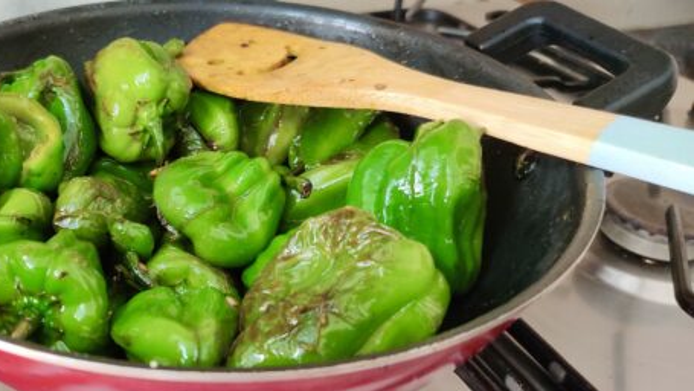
Q: Please, the length of the wooden spatula head at 279,66?
A: 9.1 cm
Q: Which is nearest the camera out of the stove burner at 644,217 and the green bell pepper at 340,295?
A: the green bell pepper
Q: Based on this photo, what's the distance between the stove burner at 644,217 and the green bell pepper at 340,295?
A: 19.1 cm
Q: What's the depth of the wooden spatula head at 279,66 in this frame?
A: 54.7 cm
